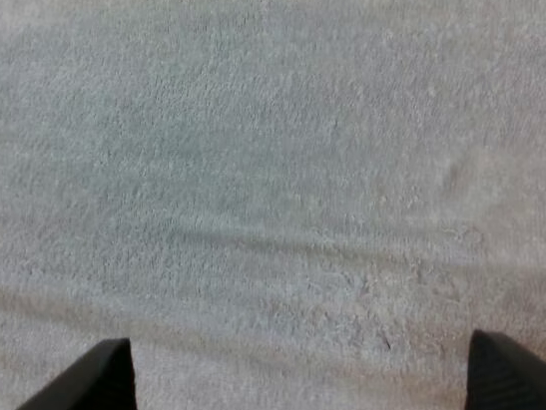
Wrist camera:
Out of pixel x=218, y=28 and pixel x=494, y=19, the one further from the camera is pixel x=218, y=28.
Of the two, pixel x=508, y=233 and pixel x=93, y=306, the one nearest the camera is pixel x=508, y=233.
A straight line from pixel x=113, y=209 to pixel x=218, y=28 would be 144 mm long.
